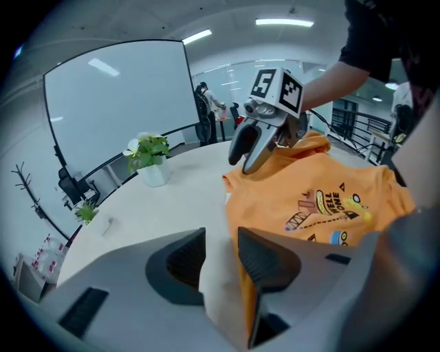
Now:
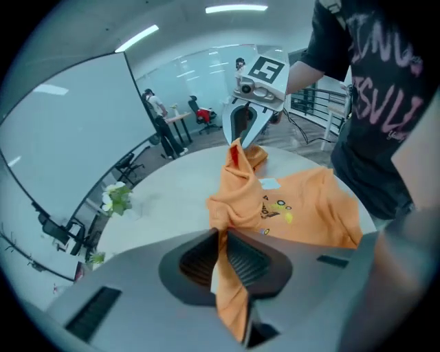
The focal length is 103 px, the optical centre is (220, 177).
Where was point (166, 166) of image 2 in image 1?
[206, 146]
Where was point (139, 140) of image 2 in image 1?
[181, 124]
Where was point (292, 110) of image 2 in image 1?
[331, 133]
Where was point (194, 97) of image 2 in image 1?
[236, 105]
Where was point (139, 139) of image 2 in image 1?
[181, 124]
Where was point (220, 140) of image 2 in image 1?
hidden
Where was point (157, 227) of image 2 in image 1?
[185, 197]
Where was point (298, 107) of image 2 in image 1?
[337, 130]
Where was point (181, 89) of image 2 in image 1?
[225, 94]
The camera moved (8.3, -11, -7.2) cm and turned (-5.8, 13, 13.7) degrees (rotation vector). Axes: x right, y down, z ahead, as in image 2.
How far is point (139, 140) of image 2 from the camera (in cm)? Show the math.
Same point in image 1: (181, 124)
Lens distortion: too large to triangulate
Depth ≈ 76.7 cm
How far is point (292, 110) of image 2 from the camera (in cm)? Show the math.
Same point in image 1: (331, 133)
Lens distortion: too large to triangulate
Depth ≈ 281.5 cm
